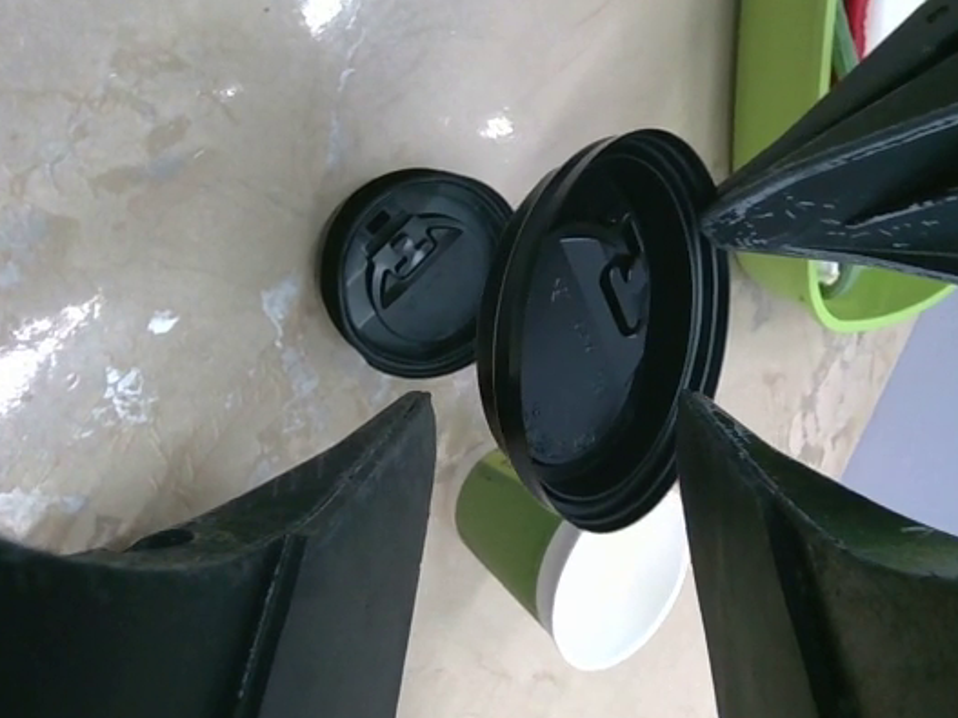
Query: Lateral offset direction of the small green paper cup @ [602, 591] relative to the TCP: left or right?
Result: It's right for the small green paper cup @ [602, 591].
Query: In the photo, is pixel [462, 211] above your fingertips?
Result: Yes.
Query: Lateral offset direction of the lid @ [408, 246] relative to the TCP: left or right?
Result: It's left for the lid @ [408, 246].
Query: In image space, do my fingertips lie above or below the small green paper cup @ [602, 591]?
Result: In the image, the fingertips are above the small green paper cup @ [602, 591].
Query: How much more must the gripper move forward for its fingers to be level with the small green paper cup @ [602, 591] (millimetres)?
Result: Around 30 millimetres to go.
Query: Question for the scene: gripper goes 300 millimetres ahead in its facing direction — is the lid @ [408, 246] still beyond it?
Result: No.
